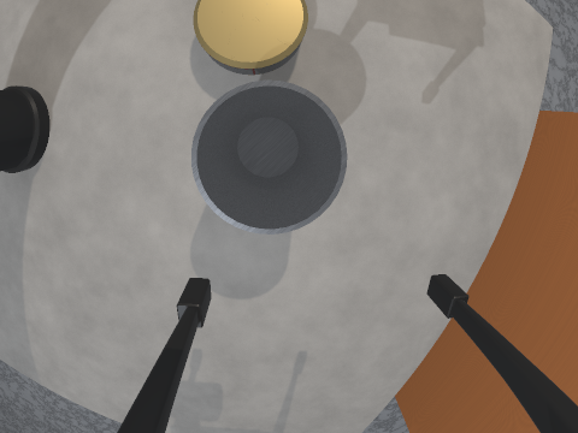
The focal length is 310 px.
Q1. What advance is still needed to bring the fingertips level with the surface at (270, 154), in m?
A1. 0.153 m

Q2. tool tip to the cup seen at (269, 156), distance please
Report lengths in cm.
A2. 15.8 cm

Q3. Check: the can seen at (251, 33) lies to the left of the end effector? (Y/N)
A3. Y

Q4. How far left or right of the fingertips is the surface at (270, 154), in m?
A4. 0.019 m to the left

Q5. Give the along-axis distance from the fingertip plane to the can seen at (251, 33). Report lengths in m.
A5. 0.122 m

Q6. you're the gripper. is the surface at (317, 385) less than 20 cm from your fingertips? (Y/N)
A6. N

